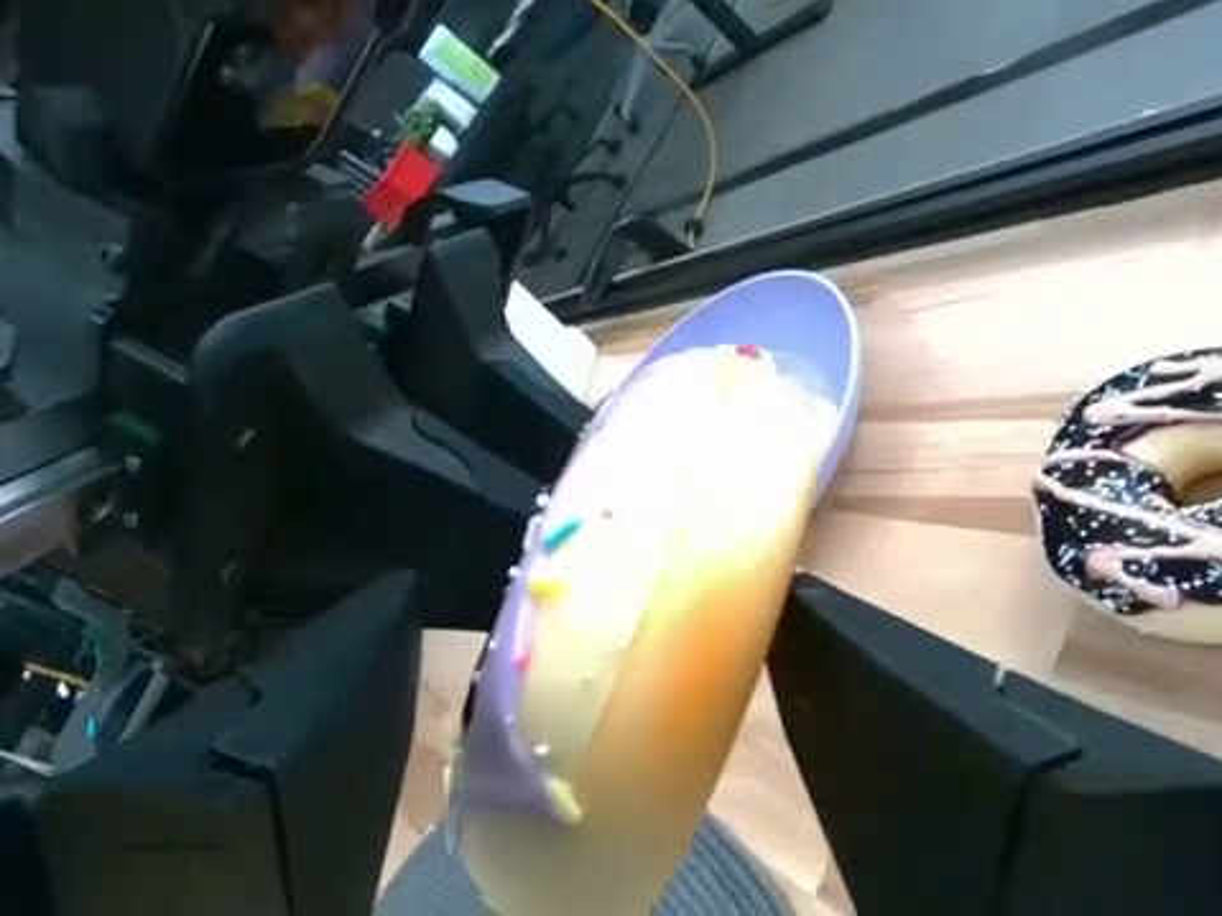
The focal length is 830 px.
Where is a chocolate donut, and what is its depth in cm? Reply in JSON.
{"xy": [1200, 567], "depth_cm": 19.6}
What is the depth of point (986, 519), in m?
0.285
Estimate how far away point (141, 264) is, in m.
0.129
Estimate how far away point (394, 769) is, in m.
0.091
